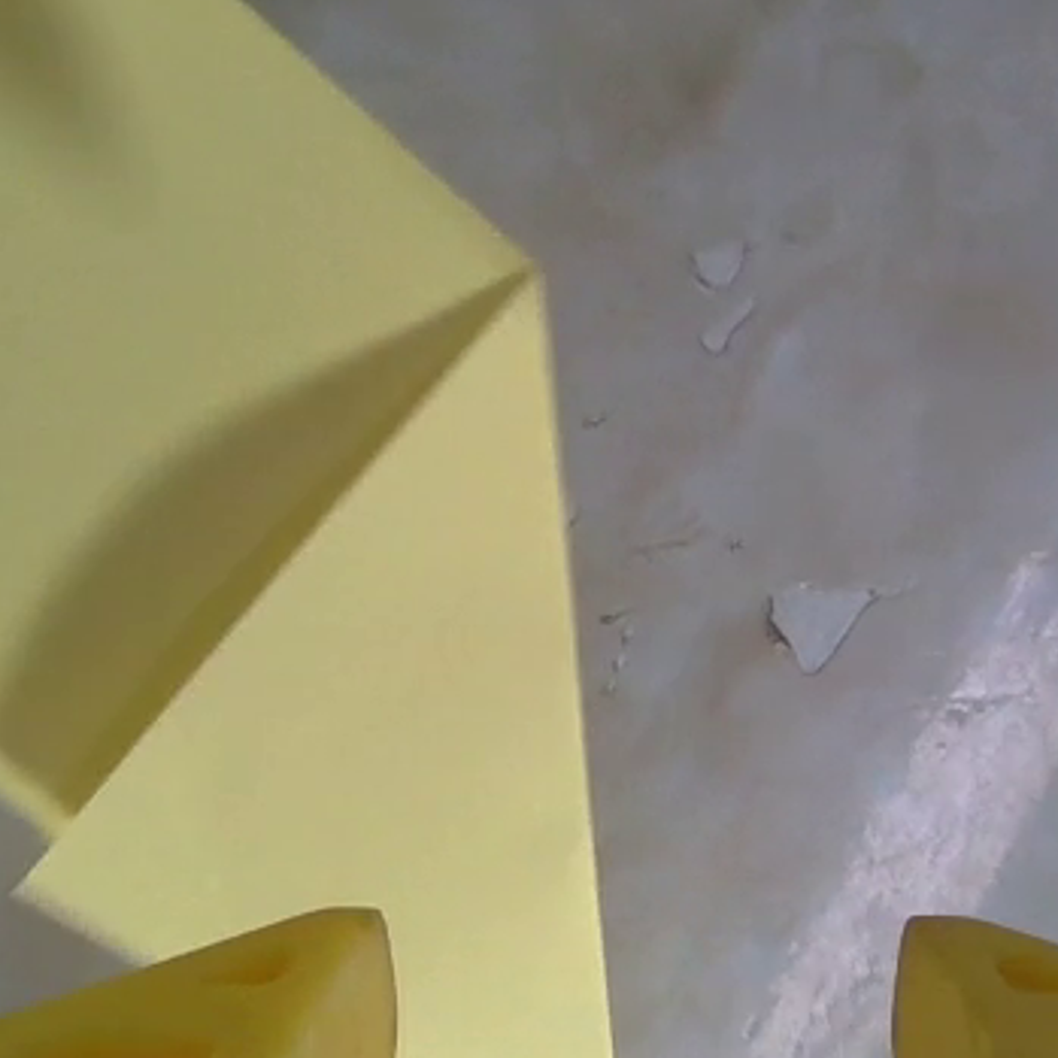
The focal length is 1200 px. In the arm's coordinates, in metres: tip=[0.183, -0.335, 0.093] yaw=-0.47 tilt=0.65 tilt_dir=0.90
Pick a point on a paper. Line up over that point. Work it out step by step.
Paper: at (80, 307)
Going straight down, the gripper lands at: (582, 899)
Gap right in the image ≈ -0.055 m
Gap up in the image ≈ 0.062 m
Image right, in the arm's axes = (cos(yaw), sin(yaw)) = (cos(-0.47), sin(-0.47)) = (0.892, -0.453)
Image up, in the arm's axes = (-sin(yaw), cos(yaw)) = (0.453, 0.892)
Move = gap right · image right + gap up · image up = -0.055 · (0.892, -0.453) + 0.062 · (0.453, 0.892) = (-0.021, 0.080) m
Target = tip + move = (0.183, -0.335) + (-0.021, 0.080) = (0.162, -0.255) m
Distance to move = √((-0.021)² + 0.080²) = 0.083 m
Lined up before the move (within 0.02 m)? 0.083 ≥ 0.02, so no
